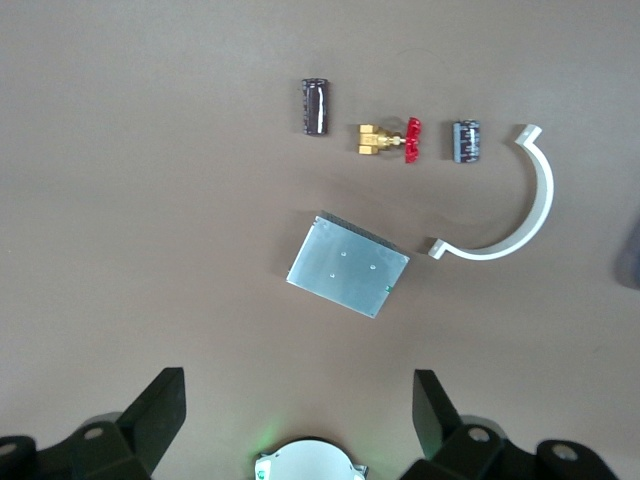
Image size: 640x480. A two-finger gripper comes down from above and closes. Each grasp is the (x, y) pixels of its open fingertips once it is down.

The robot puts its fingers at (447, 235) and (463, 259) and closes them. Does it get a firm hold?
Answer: No

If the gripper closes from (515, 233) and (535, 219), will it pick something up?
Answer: No

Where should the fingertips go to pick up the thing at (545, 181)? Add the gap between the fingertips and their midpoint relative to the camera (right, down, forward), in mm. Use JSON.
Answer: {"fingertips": [[523, 199], [554, 192]], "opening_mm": 40, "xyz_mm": [278, -63, 495]}

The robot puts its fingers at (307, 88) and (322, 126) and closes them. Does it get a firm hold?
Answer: No

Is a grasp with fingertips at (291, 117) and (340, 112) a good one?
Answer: Yes

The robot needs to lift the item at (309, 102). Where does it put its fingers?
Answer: [[295, 107], [335, 107]]

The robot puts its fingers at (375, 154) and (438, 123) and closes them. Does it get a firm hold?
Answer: No

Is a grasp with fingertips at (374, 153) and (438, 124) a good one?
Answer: No

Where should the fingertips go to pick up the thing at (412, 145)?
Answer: [[390, 141], [426, 138]]

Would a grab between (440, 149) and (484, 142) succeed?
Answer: Yes

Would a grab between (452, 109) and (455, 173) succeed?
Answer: Yes

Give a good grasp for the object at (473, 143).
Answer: [[442, 143], [482, 138]]

